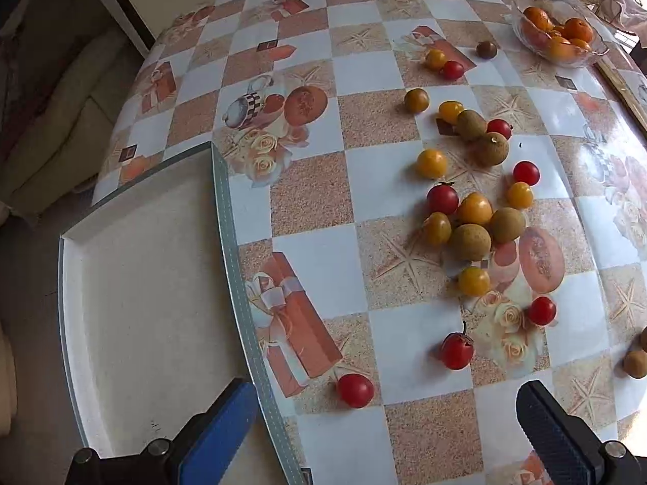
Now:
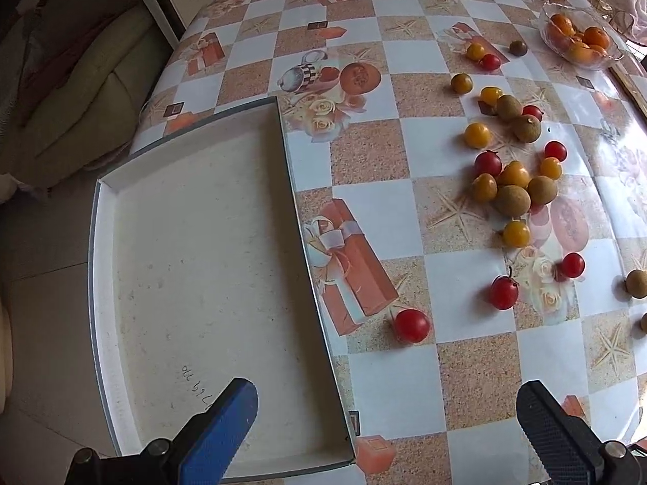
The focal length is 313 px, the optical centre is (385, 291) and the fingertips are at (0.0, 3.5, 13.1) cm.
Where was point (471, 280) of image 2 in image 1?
[421, 337]
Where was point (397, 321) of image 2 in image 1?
[339, 385]
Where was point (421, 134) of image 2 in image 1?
[368, 167]
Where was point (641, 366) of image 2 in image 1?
[622, 410]
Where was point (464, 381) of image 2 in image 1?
[416, 442]
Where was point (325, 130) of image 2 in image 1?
[266, 171]
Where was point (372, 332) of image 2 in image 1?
[317, 394]
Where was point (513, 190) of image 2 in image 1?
[468, 230]
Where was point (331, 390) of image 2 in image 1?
[277, 452]
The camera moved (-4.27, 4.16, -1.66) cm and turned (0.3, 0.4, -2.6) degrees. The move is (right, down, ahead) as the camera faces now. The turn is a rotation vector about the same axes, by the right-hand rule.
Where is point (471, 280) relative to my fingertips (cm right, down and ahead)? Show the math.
In image 1: (421, 337)
Lens distortion: small
Corrected for the turn = (421, 337) rotated by (-0.3, -0.4, 2.6) degrees = (417, 340)
Shift in y = 340 - 280 = 60 px
Pixels from centre = 340 - 291 = 49 px
Depth = (focal length × move down - pixels from centre × move ahead) / shift = (313 × 4.16 - 49 × (-1.66)) / 60 = (1302.08 - (-81.34)) / 60 = 1383.42 / 60 = 23.1 cm
Right of the camera ≈ 6.5 cm
Down from the camera ≈ -0.8 cm
Offset = (right, down, depth) - fingertips = (6.5, -0.8, 23.1) - (0.0, 3.5, 13.1) = (6.5, -4.3, 10.0) cm
Between the fingers? no
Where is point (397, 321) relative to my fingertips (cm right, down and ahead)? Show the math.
In image 1: (339, 385)
Lens distortion: small
Corrected for the turn = (339, 385) rotated by (-0.3, -0.4, 2.6) degrees = (332, 385)
Shift in x = 332 - 397 = -65 px
Pixels from centre = 332 - 385 = -53 px
Depth = (focal length × move right - pixels from centre × move ahead) / shift = (313 × (-4.27) - (-53) × (-1.66)) / (-65) = (-1336.51 - 87.98) / (-65) = -1424.49 / (-65) = 21.9 cm
Right of the camera = (x - centre x) × depth / focal length = (397 - 385) × 21.9 / 313 = 0.8 cm
Down from the camera = (y - centre y) × depth / focal length = (321 - 291) × 21.9 / 313 = 2.1 cm
Offset = (right, down, depth) - fingertips = (0.8, 2.1, 21.9) - (0.0, 3.5, 13.1) = (0.8, -1.4, 8.8) cm
Between the fingers? no
